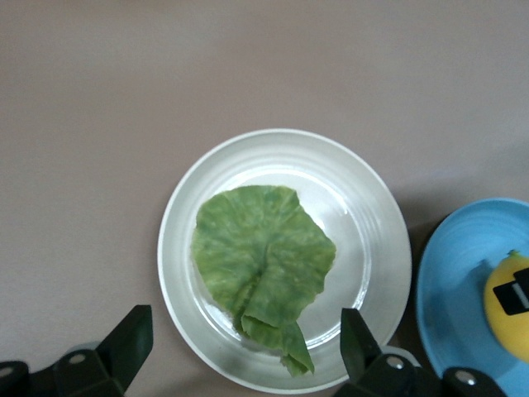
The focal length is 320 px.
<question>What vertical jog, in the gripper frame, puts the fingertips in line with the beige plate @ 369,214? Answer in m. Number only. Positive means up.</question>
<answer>0.042</answer>
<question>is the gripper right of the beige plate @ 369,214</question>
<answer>No</answer>
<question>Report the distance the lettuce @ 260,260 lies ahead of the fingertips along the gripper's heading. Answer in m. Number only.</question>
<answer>0.081</answer>
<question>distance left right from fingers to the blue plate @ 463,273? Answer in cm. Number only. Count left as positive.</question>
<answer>-18.8</answer>
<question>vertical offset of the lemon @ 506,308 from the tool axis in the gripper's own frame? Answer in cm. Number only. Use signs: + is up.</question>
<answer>-2.6</answer>
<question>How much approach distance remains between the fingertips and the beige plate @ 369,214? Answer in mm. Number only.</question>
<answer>112</answer>
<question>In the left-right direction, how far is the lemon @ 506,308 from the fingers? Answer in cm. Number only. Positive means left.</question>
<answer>-19.3</answer>
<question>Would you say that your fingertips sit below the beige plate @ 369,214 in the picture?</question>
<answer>Yes</answer>
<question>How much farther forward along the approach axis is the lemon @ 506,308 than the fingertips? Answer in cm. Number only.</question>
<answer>7.7</answer>
